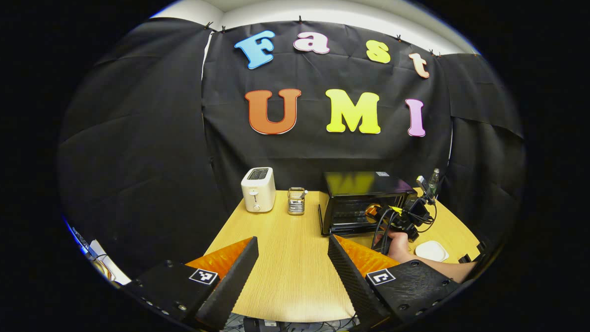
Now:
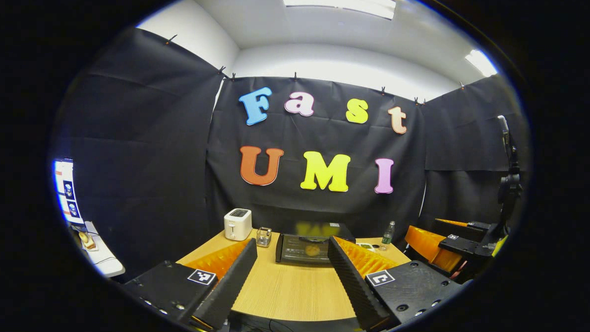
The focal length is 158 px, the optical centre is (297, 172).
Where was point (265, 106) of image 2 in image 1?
[270, 48]
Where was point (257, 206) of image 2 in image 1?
[276, 161]
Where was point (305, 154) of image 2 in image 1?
[328, 92]
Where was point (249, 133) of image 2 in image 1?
[253, 77]
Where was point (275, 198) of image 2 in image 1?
[297, 147]
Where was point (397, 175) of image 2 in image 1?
[427, 118]
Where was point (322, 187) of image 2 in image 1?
[352, 129]
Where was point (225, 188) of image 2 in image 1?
[234, 146]
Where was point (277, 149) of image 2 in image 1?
[292, 89]
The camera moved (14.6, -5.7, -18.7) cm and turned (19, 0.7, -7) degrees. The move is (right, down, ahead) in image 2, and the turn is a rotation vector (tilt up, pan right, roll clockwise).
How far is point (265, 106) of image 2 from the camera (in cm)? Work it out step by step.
Same point in image 1: (270, 48)
Lens distortion: too large to triangulate
Depth: about 106.5 cm
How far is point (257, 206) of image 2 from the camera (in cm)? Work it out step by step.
Same point in image 1: (276, 161)
Lens distortion: too large to triangulate
Depth: about 104.0 cm
